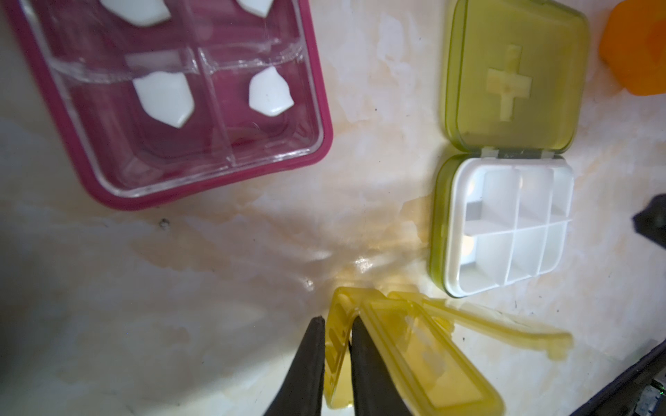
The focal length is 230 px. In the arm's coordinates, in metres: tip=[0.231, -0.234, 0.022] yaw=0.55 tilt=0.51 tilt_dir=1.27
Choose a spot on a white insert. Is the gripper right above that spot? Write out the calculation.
White insert: at (510, 218)
Where the gripper would land: (334, 333)
Error right in the image ≈ 0.097 m
Error up in the image ≈ 0.037 m
Image right, in the arm's axes = (cos(yaw), sin(yaw)) = (cos(0.55), sin(0.55)) = (0.853, 0.523)
Image up, in the arm's axes = (-sin(yaw), cos(yaw)) = (-0.523, 0.853)
Move = error right × image right + error up × image up = 0.097 × (0.853, 0.523) + 0.037 × (-0.523, 0.853) = (0.063, 0.082) m
Target = tip + move = (0.231, -0.234) + (0.063, 0.082) = (0.294, -0.152) m
Length of the move = √(0.063² + 0.082²) = 0.103 m
Lined up (within 0.02 m)? 0.103 ≥ 0.02, so no
